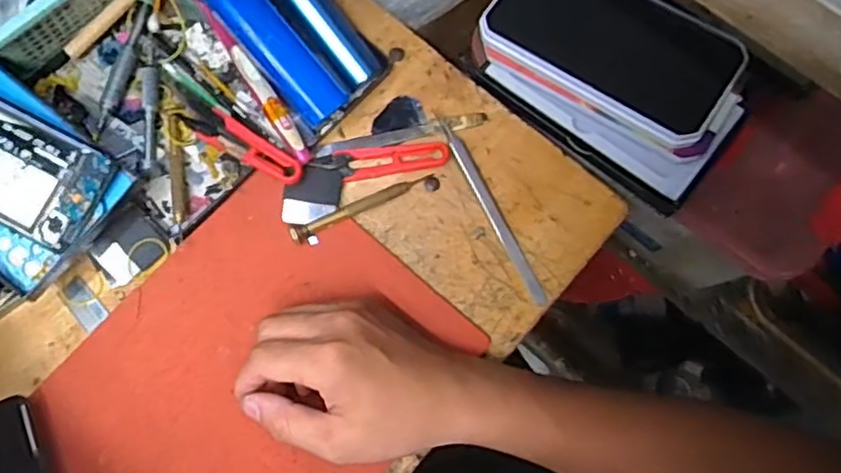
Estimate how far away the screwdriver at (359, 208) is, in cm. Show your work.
Edges: (288, 230), (433, 176)
Real size parallel to the image plane: about 11.0 cm
Size in the image = sqrt((433 - 288)^2 + (230 - 176)^2) = 155 px
Focal length: about 640 px
Depth = focal length * real size / size in the image = 640 * 11.0 / 155 = 45.4 cm
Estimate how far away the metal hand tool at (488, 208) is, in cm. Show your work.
Edges: (470, 114), (538, 307)
Real size parallel to the image plane: about 14.6 cm
Size in the image = sqrt((538 - 470)^2 + (307 - 114)^2) = 205 px
Depth = focal length * real size / size in the image = 640 * 14.6 / 205 = 45.6 cm
